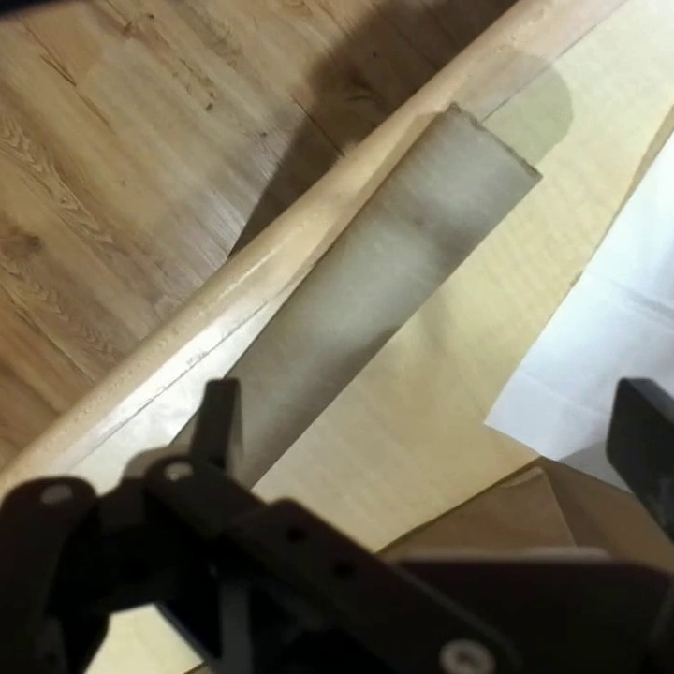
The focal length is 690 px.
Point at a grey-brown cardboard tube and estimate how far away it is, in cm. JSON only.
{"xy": [458, 183], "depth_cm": 24.5}
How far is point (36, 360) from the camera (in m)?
1.287
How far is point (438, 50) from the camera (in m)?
0.964
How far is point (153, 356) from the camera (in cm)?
33.6
